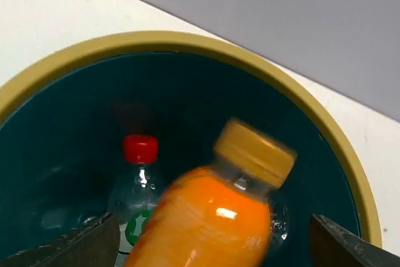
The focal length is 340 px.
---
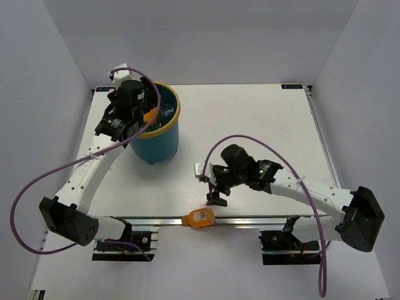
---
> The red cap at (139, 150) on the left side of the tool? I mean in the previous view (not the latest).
yes
